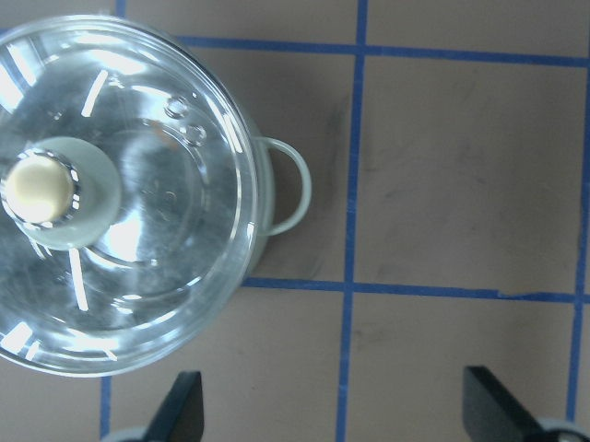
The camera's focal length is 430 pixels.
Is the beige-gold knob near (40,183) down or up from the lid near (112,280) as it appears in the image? up
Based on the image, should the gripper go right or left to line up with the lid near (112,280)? left
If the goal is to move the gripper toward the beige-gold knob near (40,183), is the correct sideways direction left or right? left
